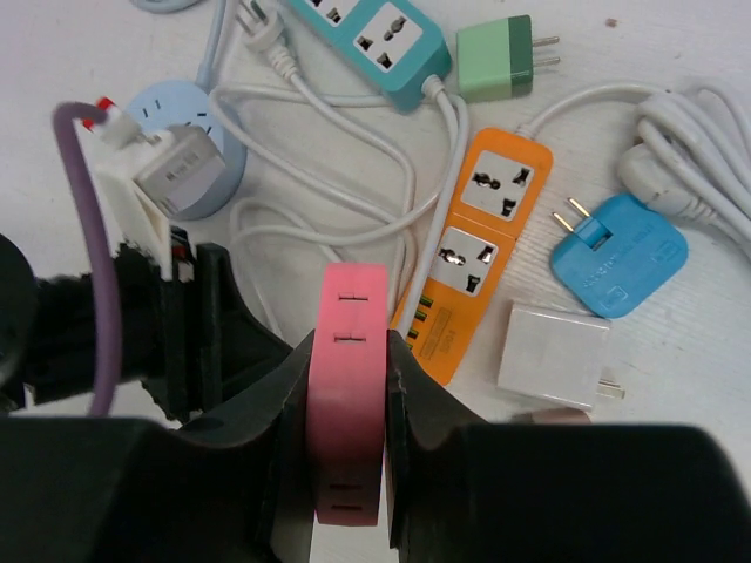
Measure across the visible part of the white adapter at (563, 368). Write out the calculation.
Physical size ≈ 5.3 cm
Endpoints: (557, 402), (574, 314)
Size in pixels = √((574 − 557)² + (402 − 314)²) = 90 px
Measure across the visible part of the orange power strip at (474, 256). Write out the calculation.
Physical size ≈ 4.0 cm
Endpoints: (441, 241), (502, 269)
Size in pixels = √((502 − 441)² + (269 − 241)²) = 67 px
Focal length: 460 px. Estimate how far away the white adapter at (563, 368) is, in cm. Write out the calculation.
Distance = focal length × physical size / size in pixels = 460 × 5.3 / 90 = 27.1 cm
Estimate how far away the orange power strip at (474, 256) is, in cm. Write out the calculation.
Distance = focal length × physical size / size in pixels = 460 × 4.0 / 67 = 27.5 cm
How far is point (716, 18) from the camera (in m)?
0.267
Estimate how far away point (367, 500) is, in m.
0.109
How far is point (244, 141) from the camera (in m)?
0.340
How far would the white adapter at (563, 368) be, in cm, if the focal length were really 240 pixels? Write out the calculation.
Distance = focal length × physical size / size in pixels = 240 × 5.3 / 90 = 14.1 cm
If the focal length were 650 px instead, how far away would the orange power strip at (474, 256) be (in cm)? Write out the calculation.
Distance = focal length × physical size / size in pixels = 650 × 4.0 / 67 = 38.8 cm
